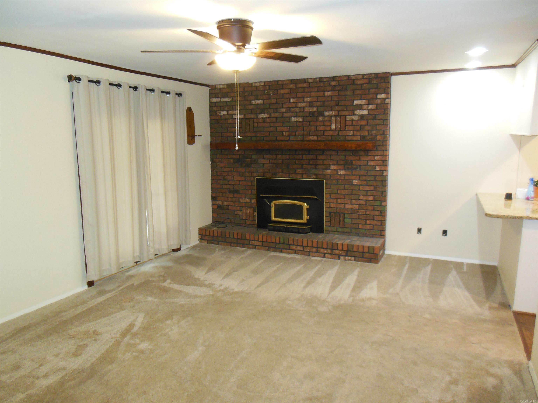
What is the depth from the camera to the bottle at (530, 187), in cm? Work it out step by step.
Edges: (530, 177), (530, 200)
True size parallel to the image plane ~ 24.9 cm
Size in pixels = 200 - 177 = 23 px
Focal length ~ 390 px
Depth = focal length * true size / size in pixels = 390 * 24.9 / 23 = 422.2 cm
